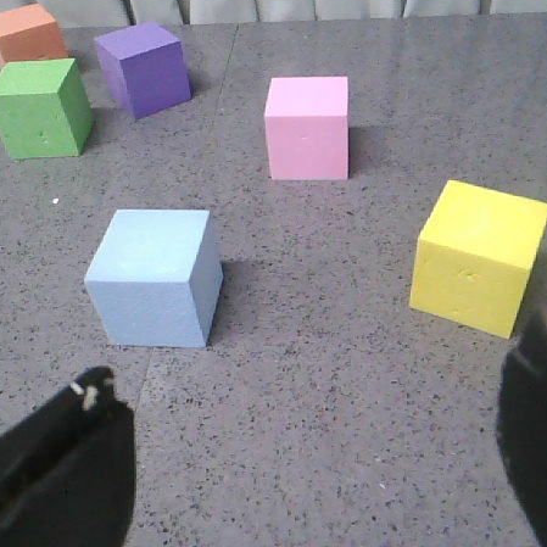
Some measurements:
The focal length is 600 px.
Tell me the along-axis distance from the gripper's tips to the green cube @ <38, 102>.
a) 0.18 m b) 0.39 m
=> b
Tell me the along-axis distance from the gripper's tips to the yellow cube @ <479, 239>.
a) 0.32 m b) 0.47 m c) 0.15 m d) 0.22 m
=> d
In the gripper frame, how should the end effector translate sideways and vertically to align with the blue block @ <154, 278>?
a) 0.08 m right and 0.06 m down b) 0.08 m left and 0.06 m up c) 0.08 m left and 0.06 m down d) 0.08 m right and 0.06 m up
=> c
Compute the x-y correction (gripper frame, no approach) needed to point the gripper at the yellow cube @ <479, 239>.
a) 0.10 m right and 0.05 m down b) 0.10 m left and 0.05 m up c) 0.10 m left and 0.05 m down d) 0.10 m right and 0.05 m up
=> a
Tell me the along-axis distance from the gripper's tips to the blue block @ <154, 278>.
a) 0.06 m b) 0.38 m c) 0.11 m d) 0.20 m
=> d
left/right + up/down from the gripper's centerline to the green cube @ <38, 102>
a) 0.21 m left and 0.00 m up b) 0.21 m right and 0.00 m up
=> a
